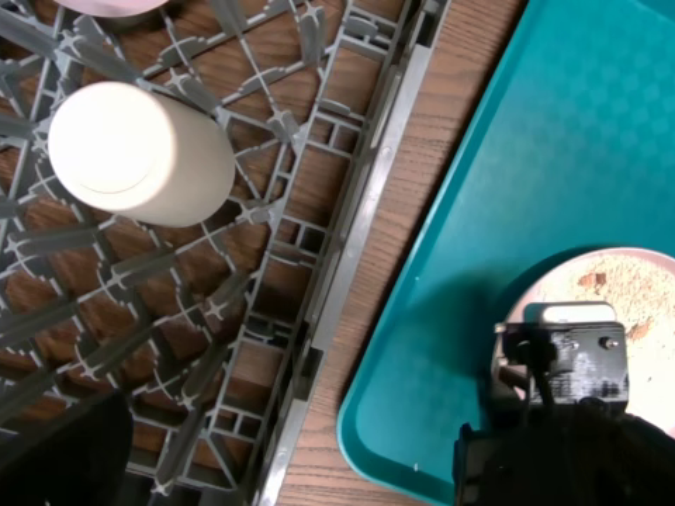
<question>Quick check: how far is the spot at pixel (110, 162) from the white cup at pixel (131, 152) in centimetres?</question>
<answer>About 1.0 cm.</answer>
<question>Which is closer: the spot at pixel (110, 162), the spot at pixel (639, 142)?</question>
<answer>The nearer one is the spot at pixel (110, 162).</answer>
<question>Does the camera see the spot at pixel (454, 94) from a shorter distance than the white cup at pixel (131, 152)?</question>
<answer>nope</answer>
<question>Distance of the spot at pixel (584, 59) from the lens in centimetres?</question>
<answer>It's 32.0 cm away.</answer>
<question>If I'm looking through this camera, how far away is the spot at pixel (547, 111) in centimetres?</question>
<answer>It's roughly 32.4 cm from the lens.</answer>
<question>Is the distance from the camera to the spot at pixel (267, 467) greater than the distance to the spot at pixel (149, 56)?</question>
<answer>nope</answer>
